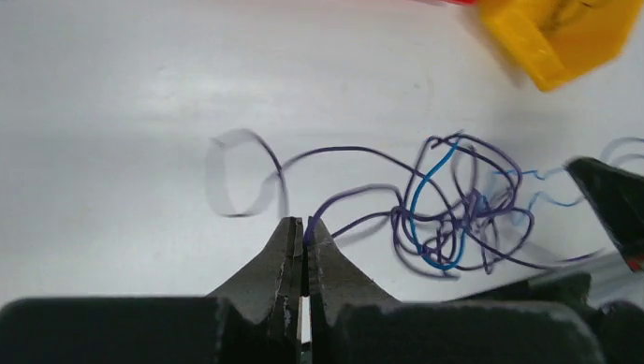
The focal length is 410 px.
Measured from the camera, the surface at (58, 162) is 10 in away.
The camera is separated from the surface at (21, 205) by 10 in.
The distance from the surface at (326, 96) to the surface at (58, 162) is 8 in.
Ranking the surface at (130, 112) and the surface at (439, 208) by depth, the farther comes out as the surface at (439, 208).
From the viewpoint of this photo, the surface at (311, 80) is 13 in away.
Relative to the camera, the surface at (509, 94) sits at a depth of 17 in.
